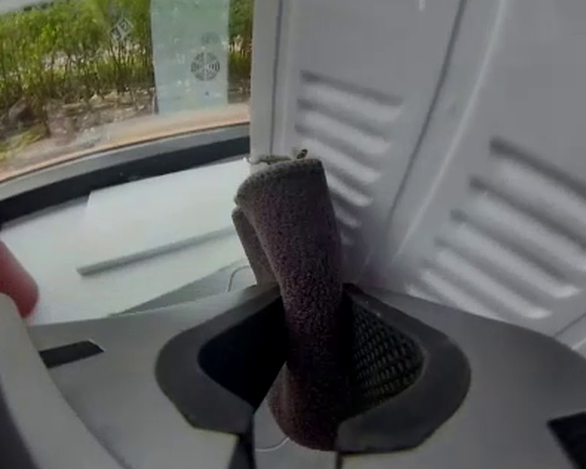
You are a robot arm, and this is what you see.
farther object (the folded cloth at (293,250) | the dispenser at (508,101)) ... The folded cloth.
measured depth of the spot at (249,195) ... 9.7 cm.
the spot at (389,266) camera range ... 10.5 cm.
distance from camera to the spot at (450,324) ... 6.9 cm.
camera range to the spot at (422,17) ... 4.2 cm.
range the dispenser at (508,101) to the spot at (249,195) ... 10.0 cm.
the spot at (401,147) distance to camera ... 7.3 cm.
